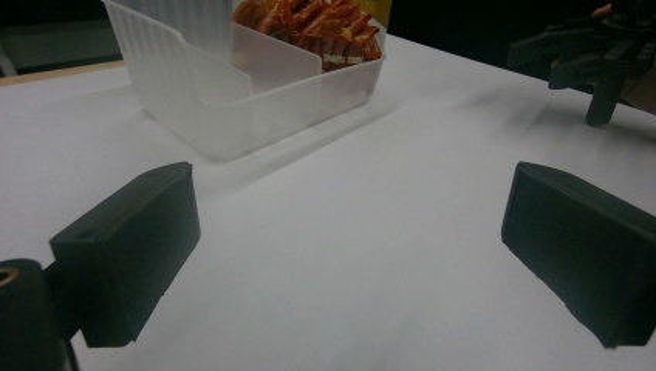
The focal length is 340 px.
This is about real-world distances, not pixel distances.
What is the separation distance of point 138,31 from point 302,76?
0.464 ft

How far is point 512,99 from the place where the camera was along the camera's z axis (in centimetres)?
47.1

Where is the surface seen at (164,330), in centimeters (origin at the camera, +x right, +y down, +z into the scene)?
(-7.5, 6.6, 15.3)

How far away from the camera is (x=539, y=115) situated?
1.429ft

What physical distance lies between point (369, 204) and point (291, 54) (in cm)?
17.4

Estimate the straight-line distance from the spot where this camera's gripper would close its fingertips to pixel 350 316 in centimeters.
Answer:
8.7

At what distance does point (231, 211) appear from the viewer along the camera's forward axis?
0.222 m

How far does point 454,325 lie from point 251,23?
0.334m

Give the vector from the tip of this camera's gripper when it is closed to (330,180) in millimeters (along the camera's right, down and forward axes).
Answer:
(-8, -6, 151)

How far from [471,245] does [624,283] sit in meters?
0.167

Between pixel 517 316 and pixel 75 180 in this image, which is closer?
pixel 517 316

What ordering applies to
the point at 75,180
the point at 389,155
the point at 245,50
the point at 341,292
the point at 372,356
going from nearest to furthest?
1. the point at 372,356
2. the point at 341,292
3. the point at 75,180
4. the point at 389,155
5. the point at 245,50

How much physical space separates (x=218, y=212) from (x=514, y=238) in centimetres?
17.8

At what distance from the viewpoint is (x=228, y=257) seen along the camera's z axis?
191 mm

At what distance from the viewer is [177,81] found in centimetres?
24.1

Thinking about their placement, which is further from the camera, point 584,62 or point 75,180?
point 584,62

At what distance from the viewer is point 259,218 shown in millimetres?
220

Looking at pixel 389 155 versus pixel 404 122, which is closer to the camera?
pixel 389 155

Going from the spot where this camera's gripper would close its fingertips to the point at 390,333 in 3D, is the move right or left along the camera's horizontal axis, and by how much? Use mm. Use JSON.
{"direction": "right", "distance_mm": 21}

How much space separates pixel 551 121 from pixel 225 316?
44.9 centimetres

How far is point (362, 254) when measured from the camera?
0.675ft

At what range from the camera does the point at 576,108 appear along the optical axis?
47.4 centimetres

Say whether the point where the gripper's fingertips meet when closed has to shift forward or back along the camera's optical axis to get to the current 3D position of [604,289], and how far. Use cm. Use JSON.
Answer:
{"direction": "back", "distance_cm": 4.5}

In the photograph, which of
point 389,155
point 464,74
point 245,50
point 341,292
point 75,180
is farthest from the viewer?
point 464,74

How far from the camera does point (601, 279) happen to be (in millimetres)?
67

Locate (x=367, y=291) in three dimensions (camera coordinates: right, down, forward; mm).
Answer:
(22, 58, 185)

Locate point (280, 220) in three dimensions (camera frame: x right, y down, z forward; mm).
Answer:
(-31, 23, 220)
